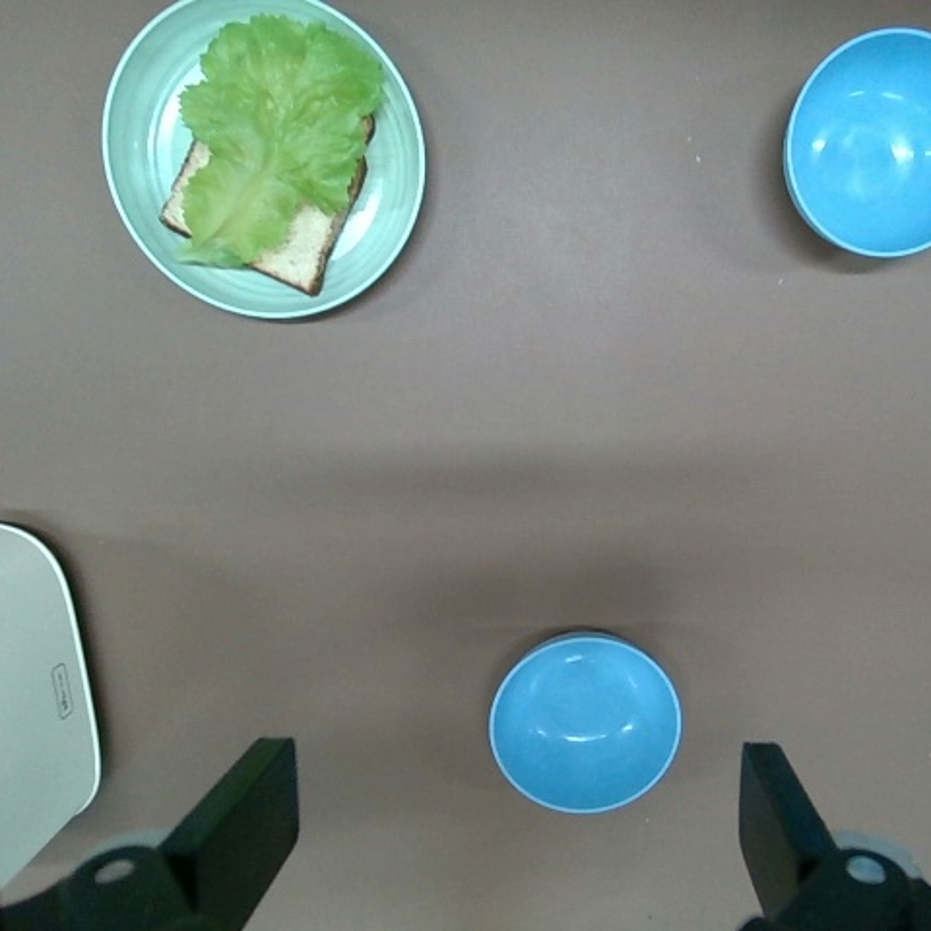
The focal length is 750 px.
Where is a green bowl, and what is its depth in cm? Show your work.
Pixel: (148, 140)
Edges: (103, 159), (423, 159)
Size in pixels = 423 − 103 = 320 px
Physical size ≈ 20.1 cm
Distance = focal length × physical size ÷ size in pixels = 750 × 20.1 ÷ 320 = 47.1 cm
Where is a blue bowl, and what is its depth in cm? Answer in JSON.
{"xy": [889, 144], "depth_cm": 51.1}
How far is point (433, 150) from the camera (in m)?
0.501
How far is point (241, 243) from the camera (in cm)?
47.3
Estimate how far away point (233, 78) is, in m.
0.456
